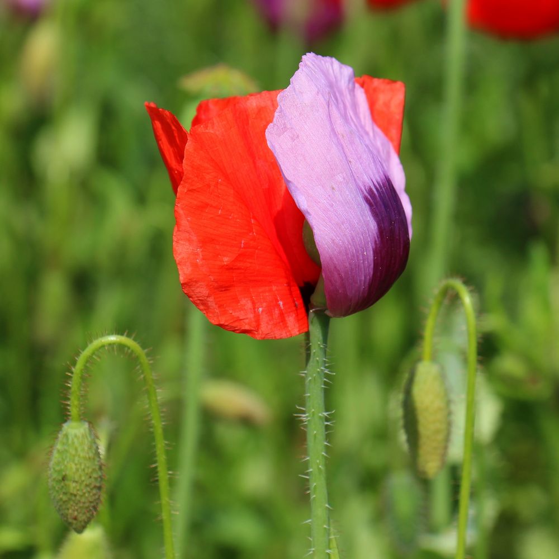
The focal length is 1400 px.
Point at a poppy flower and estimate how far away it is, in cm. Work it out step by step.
Pixel: (282, 190)
Edges: (213, 322), (365, 76)
Apparent size = sqrt((365 - 213)**2 + (322 - 76)**2) = 289 px
Real size ~ 5.2 cm
Distance = focal length * real size / apparent size = 1400 * 5.2 / 289 = 25.2 cm
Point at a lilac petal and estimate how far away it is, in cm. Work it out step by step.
Pixel: (342, 183)
Edges: (306, 55), (373, 301)
Apparent size = sqrt((373 - 306)**2 + (301 - 55)**2) = 255 px
Real size ~ 4.6 cm
Distance = focal length * real size / apparent size = 1400 * 4.6 / 255 = 25.3 cm
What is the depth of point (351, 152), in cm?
25.4
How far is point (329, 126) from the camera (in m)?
0.25
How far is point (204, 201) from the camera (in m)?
0.25
